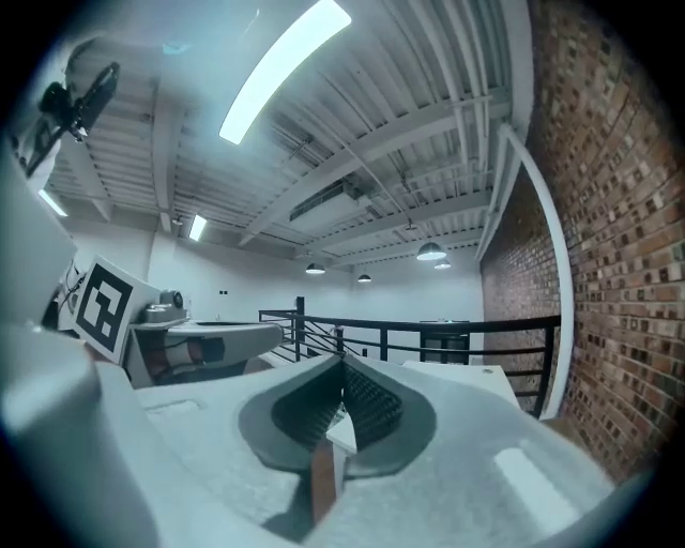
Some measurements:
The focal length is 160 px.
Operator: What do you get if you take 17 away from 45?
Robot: Taking 17 away from 45 leaves 28.
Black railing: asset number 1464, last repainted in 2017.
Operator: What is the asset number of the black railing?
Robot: 1464
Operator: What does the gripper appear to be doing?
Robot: Gripping or handling a small object
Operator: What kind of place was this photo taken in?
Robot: It was taken indoors, in a room with a brick wall, white walls and an exposed-beam ceiling.
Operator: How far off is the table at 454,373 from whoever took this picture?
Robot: 0.73 m
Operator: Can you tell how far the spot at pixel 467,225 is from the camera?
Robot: 3.62 m
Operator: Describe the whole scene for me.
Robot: A fisheye view shows dark gripper fingers above a pale surface, with a thin white and brownish object between them. Behind them are a black railing, white walls and a brick wall on the right. Bright lights and hanging lamps are fixed to a ceiling with exposed beams, and a black-and-white square marker is on the left.
